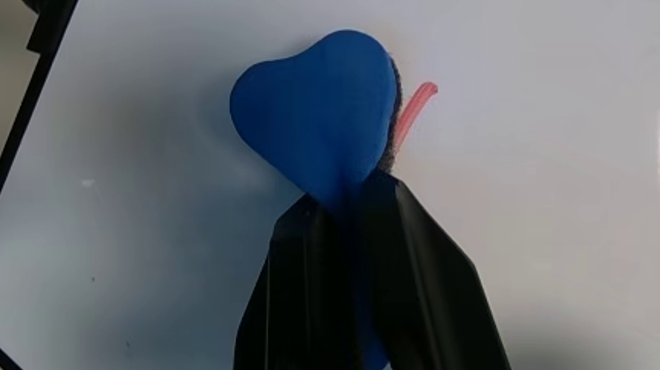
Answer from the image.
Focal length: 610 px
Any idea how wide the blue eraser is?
Approximately 0.032 metres.
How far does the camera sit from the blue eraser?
Roughly 0.127 metres.
